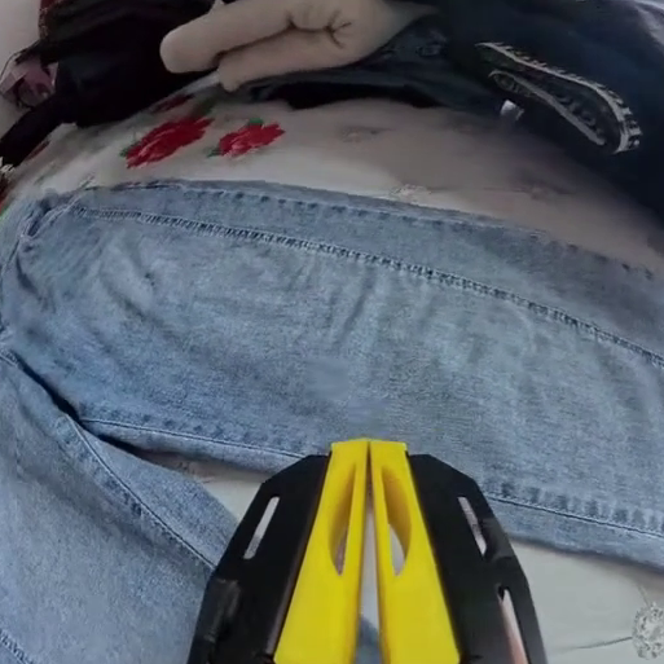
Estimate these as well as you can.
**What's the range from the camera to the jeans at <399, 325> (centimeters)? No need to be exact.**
21

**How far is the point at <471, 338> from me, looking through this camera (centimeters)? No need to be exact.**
19

